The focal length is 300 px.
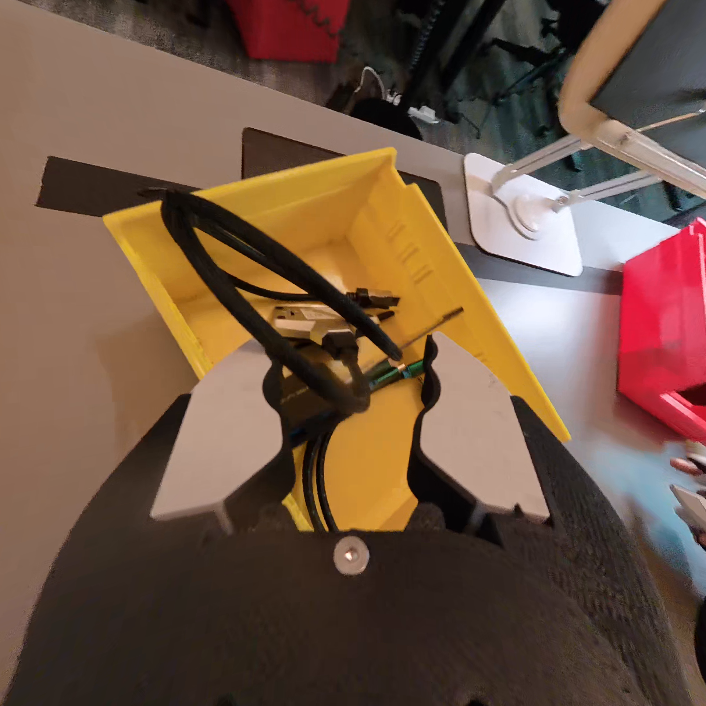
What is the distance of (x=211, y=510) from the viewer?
60 millimetres

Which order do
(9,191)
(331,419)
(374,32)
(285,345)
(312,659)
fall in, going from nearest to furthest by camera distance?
(312,659) → (285,345) → (331,419) → (9,191) → (374,32)

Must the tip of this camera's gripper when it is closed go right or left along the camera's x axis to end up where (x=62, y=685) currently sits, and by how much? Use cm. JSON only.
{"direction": "left", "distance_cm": 3.8}

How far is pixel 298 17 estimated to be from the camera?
1.122 m

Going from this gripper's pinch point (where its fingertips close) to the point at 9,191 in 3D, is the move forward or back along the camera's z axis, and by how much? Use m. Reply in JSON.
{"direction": "forward", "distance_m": 0.079}

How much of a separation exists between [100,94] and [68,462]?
1.030ft

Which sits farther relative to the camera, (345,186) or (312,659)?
(345,186)

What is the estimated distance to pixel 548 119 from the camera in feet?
6.579

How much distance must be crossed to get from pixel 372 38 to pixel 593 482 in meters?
2.214

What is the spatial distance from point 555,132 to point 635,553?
281.7 cm

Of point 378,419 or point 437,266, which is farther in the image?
point 378,419

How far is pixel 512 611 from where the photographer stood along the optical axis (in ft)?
0.144

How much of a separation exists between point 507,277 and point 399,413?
0.264 meters

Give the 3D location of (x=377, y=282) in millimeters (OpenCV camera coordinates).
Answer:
(27, -77, 322)

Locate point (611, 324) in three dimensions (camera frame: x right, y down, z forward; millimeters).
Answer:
(420, -47, 482)

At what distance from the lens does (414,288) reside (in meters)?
0.288

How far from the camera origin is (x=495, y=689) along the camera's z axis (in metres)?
0.038

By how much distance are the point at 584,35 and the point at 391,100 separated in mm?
1070

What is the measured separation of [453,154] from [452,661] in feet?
1.740

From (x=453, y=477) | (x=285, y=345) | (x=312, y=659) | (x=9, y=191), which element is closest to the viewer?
(x=312, y=659)

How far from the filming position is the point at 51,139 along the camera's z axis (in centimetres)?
24.2

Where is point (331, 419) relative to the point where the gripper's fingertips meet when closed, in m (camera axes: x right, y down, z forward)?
(-0.013, 0.051, 0.043)

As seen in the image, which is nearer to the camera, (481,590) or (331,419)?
(481,590)

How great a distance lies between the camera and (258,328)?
10.8 cm

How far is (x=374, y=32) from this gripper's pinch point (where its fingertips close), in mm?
2188

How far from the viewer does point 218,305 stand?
26.0 centimetres

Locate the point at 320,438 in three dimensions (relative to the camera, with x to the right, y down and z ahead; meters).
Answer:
(-0.028, 0.074, 0.255)
